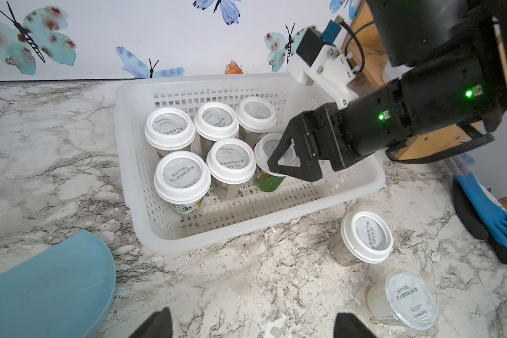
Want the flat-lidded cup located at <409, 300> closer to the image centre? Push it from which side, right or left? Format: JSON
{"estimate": "right"}
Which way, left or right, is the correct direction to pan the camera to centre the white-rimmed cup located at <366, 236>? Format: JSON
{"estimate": "right"}
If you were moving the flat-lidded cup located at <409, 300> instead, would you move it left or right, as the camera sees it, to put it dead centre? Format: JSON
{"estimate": "left"}
